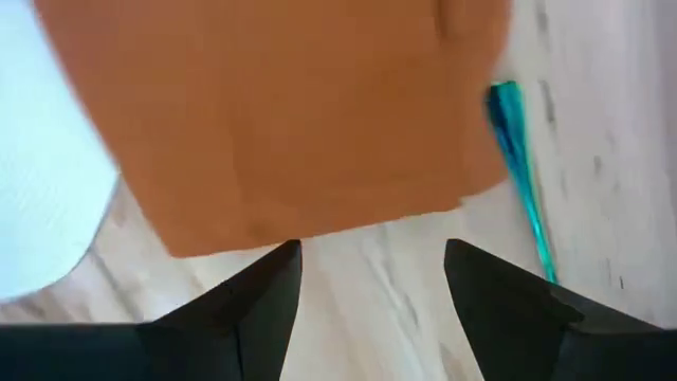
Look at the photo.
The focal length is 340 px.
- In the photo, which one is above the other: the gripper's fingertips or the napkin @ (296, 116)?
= the napkin @ (296, 116)
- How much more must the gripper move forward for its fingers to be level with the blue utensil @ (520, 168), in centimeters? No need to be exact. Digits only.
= 7
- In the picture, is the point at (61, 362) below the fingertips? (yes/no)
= yes
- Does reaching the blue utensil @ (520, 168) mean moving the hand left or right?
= right
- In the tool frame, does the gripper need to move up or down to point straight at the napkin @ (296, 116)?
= up
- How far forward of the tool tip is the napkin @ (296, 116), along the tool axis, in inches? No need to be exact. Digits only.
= 4
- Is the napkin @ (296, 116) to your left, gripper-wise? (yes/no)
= yes
